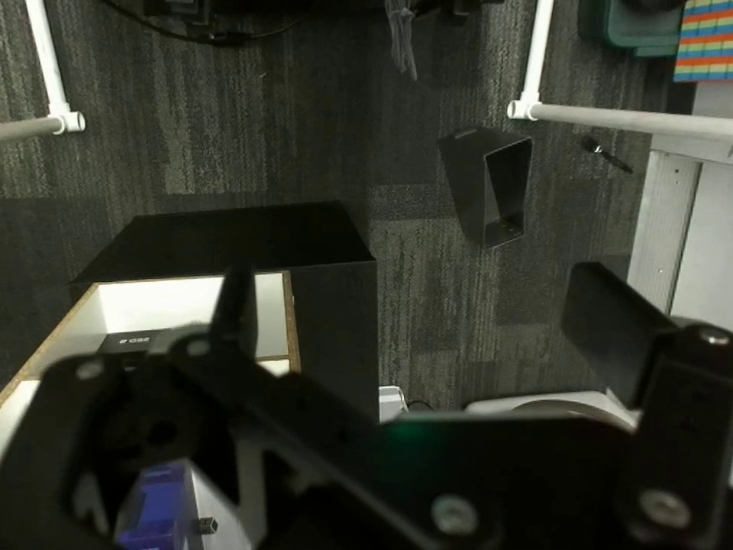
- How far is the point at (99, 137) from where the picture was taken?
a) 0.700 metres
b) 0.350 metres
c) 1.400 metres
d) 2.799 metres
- c
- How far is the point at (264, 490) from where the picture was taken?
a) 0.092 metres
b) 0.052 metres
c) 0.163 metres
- a
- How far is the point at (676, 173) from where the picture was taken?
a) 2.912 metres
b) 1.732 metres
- b
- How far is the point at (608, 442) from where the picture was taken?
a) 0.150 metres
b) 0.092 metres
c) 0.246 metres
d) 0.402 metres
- b
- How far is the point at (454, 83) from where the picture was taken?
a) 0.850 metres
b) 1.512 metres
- b
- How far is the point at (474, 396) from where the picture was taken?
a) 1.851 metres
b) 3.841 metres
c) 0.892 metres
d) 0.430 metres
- a
